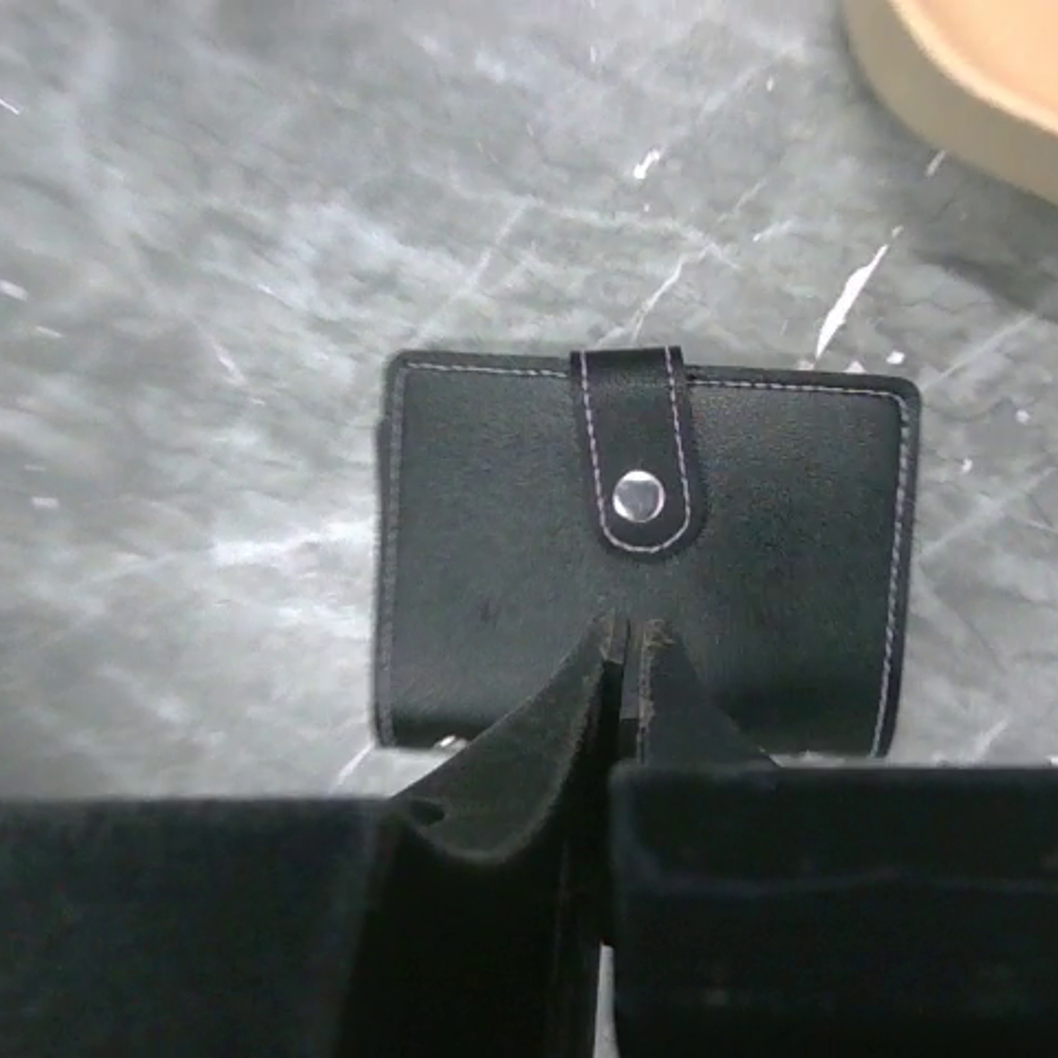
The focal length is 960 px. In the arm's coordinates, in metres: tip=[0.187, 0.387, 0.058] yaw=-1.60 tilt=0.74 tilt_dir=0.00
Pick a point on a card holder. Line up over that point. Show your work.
Card holder: at (624, 483)
Going straight down, the gripper lands at: (651, 582)
Gap right in the picture ~ -0.006 m
Gap up in the picture ~ 0.020 m
Picture right, in the arm's axes = (cos(yaw), sin(yaw)) = (cos(-1.60), sin(-1.60)) = (-0.029, -1.000)
Picture up, in the arm's axes = (-sin(yaw), cos(yaw)) = (1.000, -0.029)
Move = gap right * picture right + gap up * picture up = -0.006 * (-0.029, -1.000) + 0.020 * (1.000, -0.029) = (0.020, 0.005) m
New position = tip + move = (0.187, 0.387) + (0.020, 0.005) = (0.207, 0.392) m
Distance to move = sqrt(0.020**2 + 0.005**2) = 0.021 m
Lined up before the move (within 0.02 m)? 0.021 >= 0.02, so no
